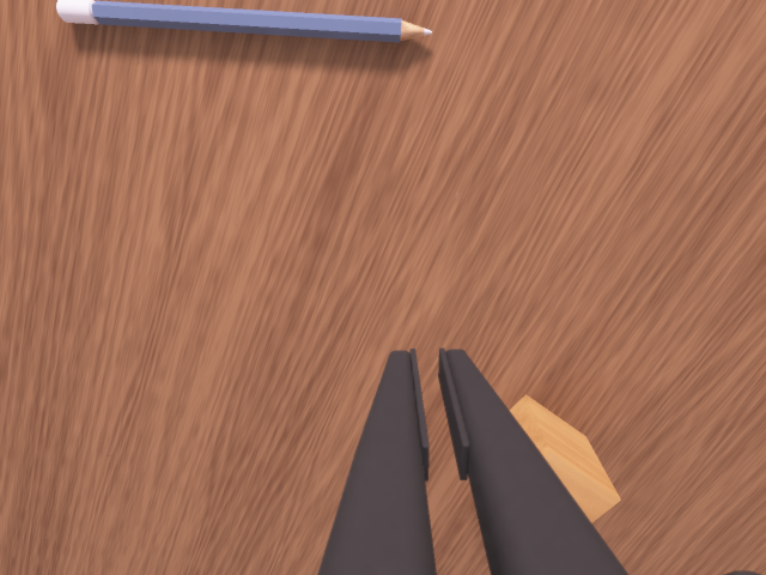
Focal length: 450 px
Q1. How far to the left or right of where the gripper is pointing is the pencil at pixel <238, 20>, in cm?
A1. left: 6.1 centimeters

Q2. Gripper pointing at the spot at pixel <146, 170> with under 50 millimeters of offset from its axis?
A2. no

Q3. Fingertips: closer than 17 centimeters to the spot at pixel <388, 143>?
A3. yes

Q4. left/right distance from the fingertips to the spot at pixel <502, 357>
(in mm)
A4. right: 46 millimeters

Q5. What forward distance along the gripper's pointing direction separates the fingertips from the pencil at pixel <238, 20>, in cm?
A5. 9.3 centimeters

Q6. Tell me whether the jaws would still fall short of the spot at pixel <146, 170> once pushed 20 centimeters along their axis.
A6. no

